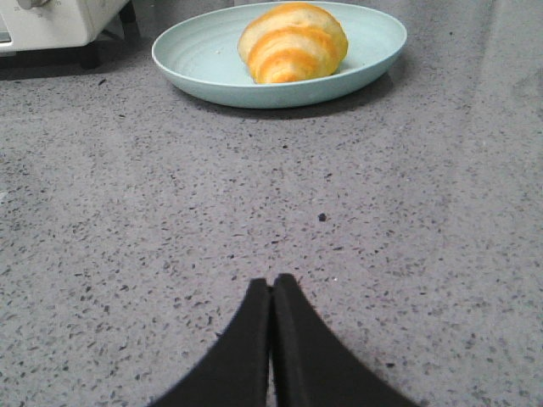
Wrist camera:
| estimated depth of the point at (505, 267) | 16.9 centimeters. |
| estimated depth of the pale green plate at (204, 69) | 35.4 centimeters. |
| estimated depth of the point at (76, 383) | 14.2 centimeters. |
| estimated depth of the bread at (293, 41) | 28.9 centimeters. |
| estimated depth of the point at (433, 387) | 13.3 centimeters. |
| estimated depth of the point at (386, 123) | 26.7 centimeters. |
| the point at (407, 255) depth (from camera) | 17.8 centimeters. |
